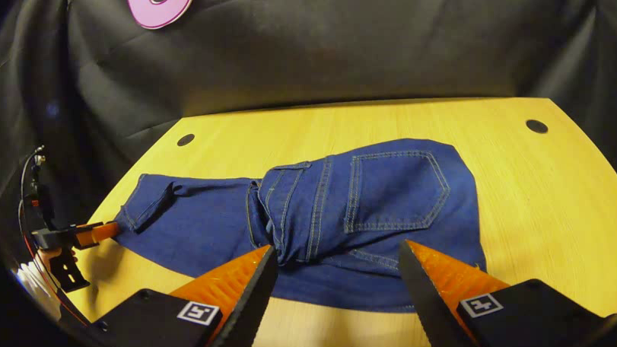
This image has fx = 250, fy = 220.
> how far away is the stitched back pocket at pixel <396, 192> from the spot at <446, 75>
The distance is about 40.0 centimeters.
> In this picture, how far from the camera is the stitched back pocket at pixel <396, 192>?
Depth: 27.2 centimeters.
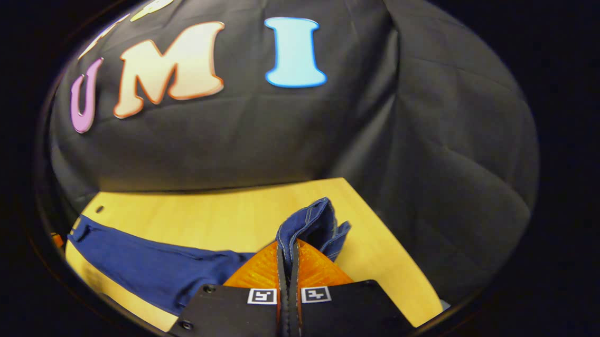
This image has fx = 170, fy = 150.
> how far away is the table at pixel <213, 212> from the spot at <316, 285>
The distance is about 43.1 centimeters.
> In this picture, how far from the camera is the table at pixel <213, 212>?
Depth: 41.6 centimeters.
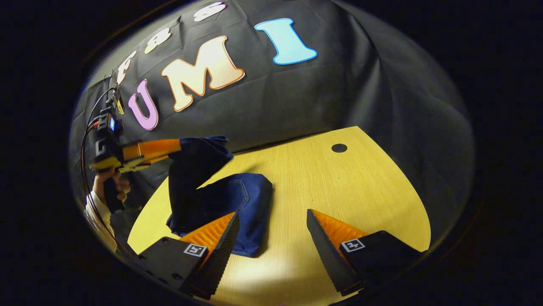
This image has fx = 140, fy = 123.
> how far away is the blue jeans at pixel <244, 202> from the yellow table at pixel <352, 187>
The distance is about 26.9 centimeters.
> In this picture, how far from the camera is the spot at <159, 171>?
Depth: 73.3 centimeters.
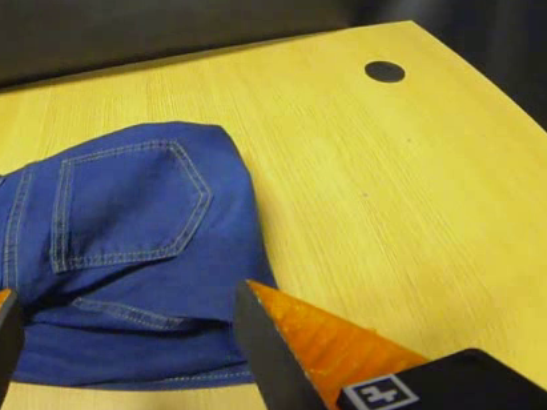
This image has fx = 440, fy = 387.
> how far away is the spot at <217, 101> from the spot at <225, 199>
The distance is about 23.9 centimeters.
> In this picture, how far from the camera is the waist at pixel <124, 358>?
Depth: 26.4 centimeters.
